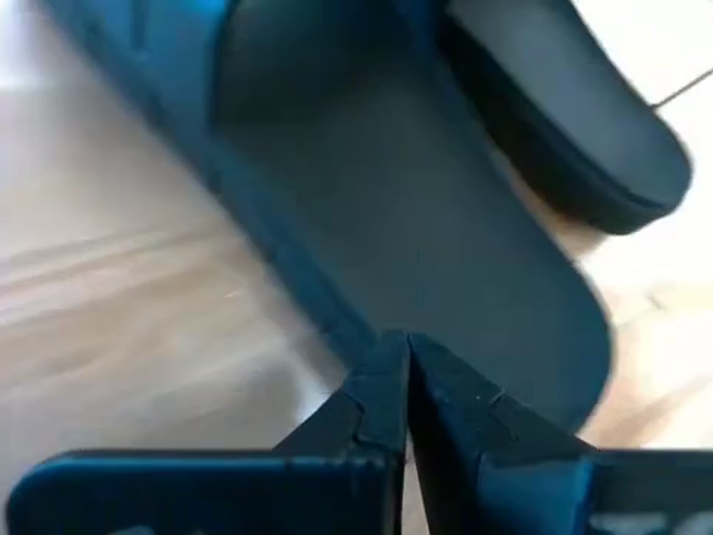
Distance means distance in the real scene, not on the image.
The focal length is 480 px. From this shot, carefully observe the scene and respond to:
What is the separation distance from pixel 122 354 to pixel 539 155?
6.28 inches

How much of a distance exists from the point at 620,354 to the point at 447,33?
0.481 ft

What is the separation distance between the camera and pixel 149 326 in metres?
0.126

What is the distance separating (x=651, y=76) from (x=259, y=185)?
0.279 m

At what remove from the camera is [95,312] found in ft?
0.402

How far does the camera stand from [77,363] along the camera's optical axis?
117 mm

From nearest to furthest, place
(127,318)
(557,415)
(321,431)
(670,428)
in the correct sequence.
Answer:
(321,431) → (127,318) → (557,415) → (670,428)

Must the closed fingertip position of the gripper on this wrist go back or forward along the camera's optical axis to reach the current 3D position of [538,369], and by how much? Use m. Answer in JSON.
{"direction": "forward", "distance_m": 0.054}

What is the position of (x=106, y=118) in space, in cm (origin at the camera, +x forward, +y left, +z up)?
(14.1, 7.2, 4.3)

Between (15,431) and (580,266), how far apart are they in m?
0.202

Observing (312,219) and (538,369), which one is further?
(538,369)

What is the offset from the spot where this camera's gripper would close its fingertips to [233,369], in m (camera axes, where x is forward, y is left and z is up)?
(0.022, 0.046, -0.008)

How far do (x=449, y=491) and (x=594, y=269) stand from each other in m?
0.169

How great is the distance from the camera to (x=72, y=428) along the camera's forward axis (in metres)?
0.112

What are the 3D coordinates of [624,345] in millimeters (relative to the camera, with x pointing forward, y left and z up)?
(201, -115, -33)

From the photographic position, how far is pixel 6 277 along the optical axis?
117 mm

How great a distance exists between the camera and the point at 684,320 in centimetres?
22.4

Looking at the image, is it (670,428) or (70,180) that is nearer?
(70,180)

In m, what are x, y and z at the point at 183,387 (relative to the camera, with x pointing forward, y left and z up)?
(0.125, 0.044, -0.031)

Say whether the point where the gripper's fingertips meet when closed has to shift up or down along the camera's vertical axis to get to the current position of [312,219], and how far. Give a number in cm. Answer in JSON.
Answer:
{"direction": "up", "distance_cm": 3.4}

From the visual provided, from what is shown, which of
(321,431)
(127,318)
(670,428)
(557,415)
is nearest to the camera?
(321,431)

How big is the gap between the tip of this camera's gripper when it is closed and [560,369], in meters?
0.084

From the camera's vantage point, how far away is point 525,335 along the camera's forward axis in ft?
0.539

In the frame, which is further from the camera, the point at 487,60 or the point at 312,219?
the point at 487,60

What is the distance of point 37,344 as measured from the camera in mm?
115

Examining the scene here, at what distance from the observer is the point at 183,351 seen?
128 millimetres

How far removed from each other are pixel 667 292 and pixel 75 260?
245mm
